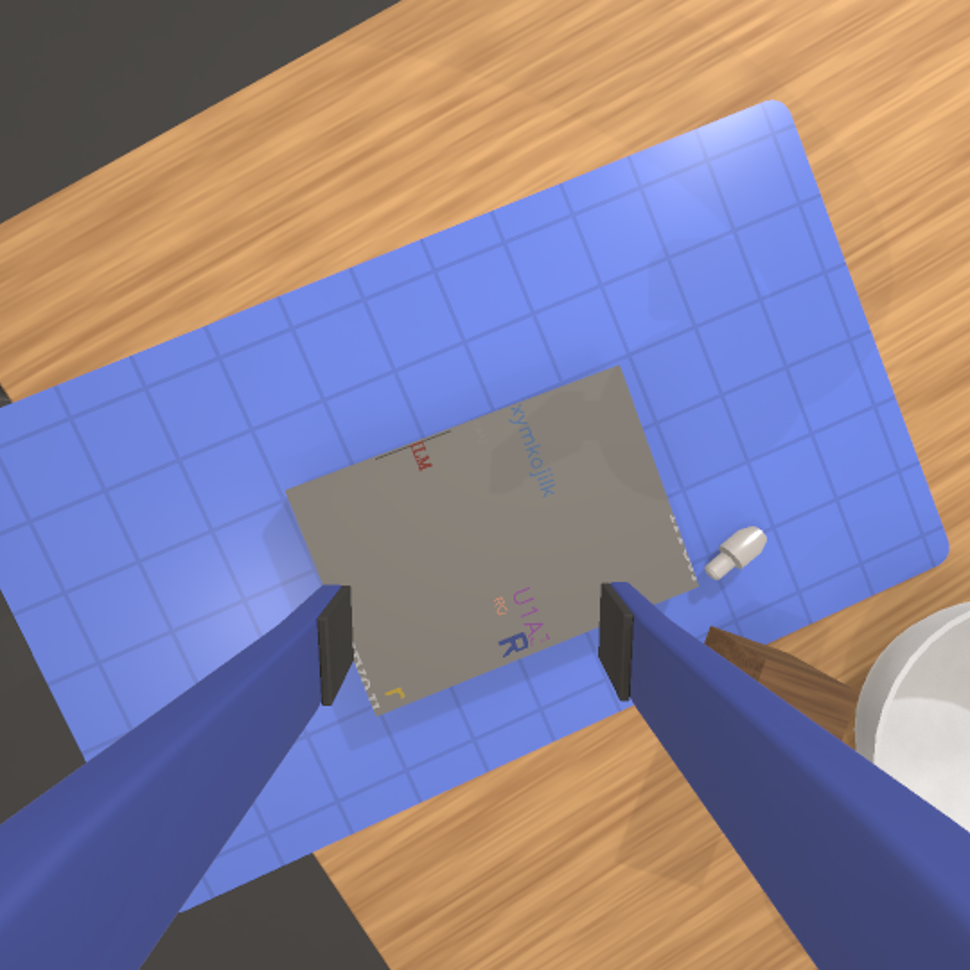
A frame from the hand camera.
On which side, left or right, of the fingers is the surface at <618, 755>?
Easy: right.
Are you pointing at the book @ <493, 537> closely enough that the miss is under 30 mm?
yes
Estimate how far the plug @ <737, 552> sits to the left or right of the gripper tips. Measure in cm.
It comes to 13.3 cm right.
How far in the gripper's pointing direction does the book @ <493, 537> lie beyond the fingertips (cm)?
Something like 11.6 cm.
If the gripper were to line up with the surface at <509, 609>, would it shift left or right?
Hmm, right.
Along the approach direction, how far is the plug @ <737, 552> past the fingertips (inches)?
Close to 4.8 in.
